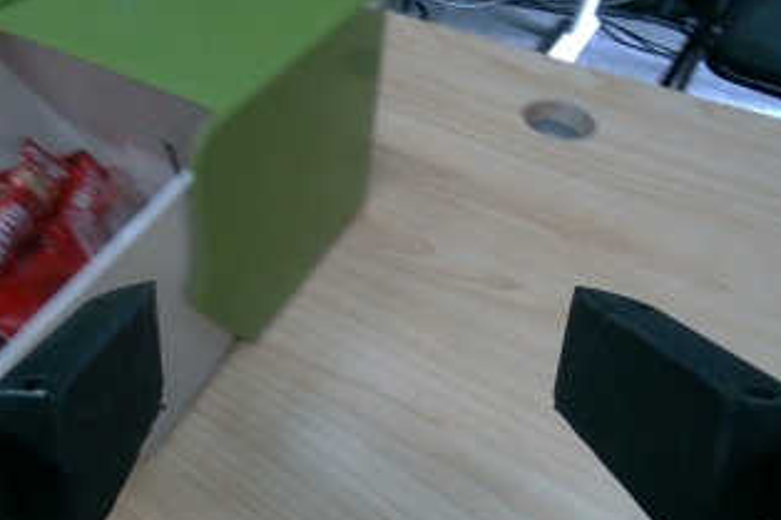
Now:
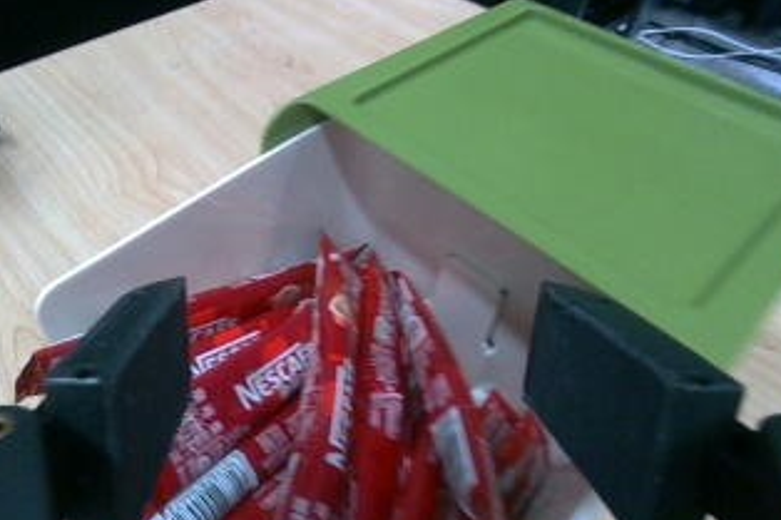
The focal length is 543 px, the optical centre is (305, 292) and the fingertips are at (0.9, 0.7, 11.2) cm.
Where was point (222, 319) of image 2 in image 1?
out of view
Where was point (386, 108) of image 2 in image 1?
[26, 9]
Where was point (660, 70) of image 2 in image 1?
out of view
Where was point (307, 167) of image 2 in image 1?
out of view
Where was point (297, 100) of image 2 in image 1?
out of view
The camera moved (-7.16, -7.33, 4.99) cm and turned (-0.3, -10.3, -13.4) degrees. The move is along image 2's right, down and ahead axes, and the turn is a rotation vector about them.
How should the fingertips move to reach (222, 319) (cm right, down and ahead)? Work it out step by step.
In image 1: out of view, so can't triangulate
Depth by eye: about 19.3 cm
Right of the camera = (x - centre x) * depth / focal length = (222 - 305) * 19.3 / 543 = -3.0 cm
Down from the camera = (y - centre y) * depth / focal length = (319 - 292) * 19.3 / 543 = 1.0 cm
From the fingertips = (right, down, depth) - fingertips = (-3.0, 1.0, 19.3) - (0.9, 0.7, 11.2) = (-3.9, 0.3, 8.1) cm
Would the fingertips close on that exact spot? no
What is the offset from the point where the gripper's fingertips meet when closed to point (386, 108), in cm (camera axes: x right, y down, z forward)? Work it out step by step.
In image 1: (26, 9)
Lens distortion: small
Without the rotation = (26, 9) rotated by (0.3, 10.3, 13.4) degrees = (206, -20)
Disparity in x = 206 - 386 = -180 px
Pixels from centre = 206 - 305 = -99 px
Depth = (focal length * move right - pixels from centre * move ahead) / disparity = (543 * (-7.16) - (-99) * 4.99) / (-180) = (-3887.88 - (-494.01)) / (-180) = -3393.87 / (-180) = 18.9 cm
Right of the camera = (x - centre x) * depth / focal length = (386 - 305) * 18.9 / 543 = 2.8 cm
Down from the camera = (y - centre y) * depth / focal length = (108 - 292) * 18.9 / 543 = -6.4 cm
From the fingertips = (right, down, depth) - fingertips = (2.8, -6.4, 18.9) - (0.9, 0.7, 11.2) = (1.9, -7.1, 7.7) cm
Would the fingertips close on that exact spot? no
